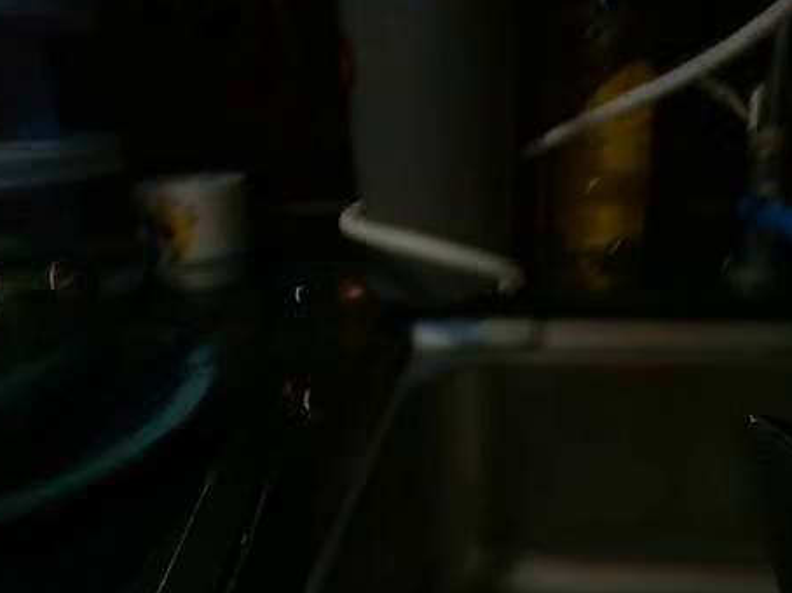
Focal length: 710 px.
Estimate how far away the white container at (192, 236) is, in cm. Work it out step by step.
Actual size ≈ 8.5 cm
Edges: (190, 175), (195, 289)
Apparent size = √((195 - 190)² + (289 - 175)²) = 114 px
Depth = focal length · actual size / apparent size = 710 · 8.5 / 114 = 52.9 cm
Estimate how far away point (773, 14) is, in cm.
37.5
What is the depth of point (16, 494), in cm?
24.4
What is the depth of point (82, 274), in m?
0.31
